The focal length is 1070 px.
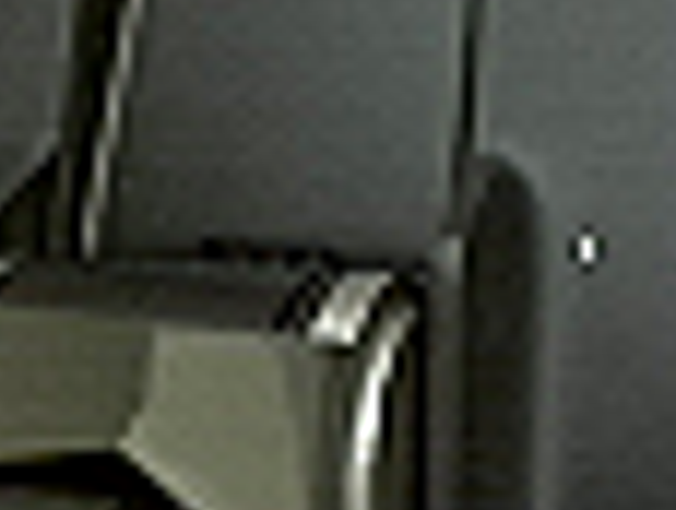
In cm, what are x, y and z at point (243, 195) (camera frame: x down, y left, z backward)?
(-2.7, 4.1, -48.1)

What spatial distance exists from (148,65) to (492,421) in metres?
0.24

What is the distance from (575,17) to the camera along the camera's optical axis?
0.41m

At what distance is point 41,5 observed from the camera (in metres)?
0.50

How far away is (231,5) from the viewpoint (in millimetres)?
498

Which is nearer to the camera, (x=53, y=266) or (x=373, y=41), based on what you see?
(x=53, y=266)

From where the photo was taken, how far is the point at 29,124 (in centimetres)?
50.1

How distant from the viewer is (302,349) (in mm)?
318

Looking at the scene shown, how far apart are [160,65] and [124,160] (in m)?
0.05

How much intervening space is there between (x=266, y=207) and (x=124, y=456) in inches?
7.85

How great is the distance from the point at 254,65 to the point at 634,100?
177 millimetres

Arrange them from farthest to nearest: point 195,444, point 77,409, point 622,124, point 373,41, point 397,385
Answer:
1. point 373,41
2. point 622,124
3. point 397,385
4. point 195,444
5. point 77,409

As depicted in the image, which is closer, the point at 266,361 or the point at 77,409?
the point at 77,409

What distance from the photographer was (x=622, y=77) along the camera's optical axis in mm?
397

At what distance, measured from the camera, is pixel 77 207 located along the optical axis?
1.626 feet

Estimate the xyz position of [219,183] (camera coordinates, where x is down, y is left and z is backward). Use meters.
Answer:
(-0.032, 0.052, -0.486)

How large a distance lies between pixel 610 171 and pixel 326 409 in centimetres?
14.8

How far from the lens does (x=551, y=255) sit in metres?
0.40

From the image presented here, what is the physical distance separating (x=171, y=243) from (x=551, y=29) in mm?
195

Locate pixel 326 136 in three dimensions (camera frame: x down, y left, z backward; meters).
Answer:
(-0.052, 0.004, -0.468)

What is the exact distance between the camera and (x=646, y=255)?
15.38 inches

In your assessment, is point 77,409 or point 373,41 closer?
point 77,409

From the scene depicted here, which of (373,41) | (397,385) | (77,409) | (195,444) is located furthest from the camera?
(373,41)
